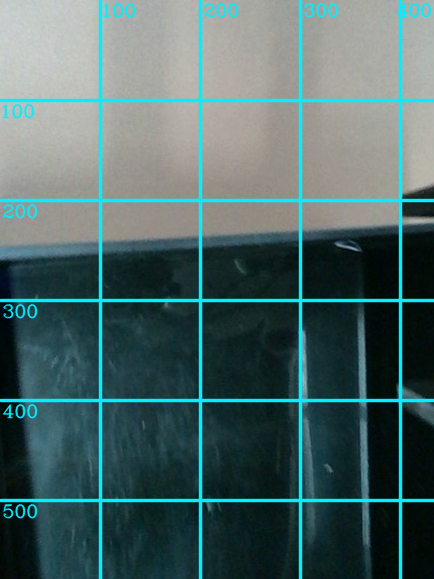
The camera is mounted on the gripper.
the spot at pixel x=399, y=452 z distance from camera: 28 cm
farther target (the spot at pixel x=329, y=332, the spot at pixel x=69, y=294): the spot at pixel x=329, y=332
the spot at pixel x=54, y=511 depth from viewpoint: 26 cm
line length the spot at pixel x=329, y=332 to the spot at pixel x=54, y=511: 17 cm
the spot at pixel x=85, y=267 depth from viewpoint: 25 cm
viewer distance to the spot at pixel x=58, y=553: 26 cm
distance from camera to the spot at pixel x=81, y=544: 26 cm
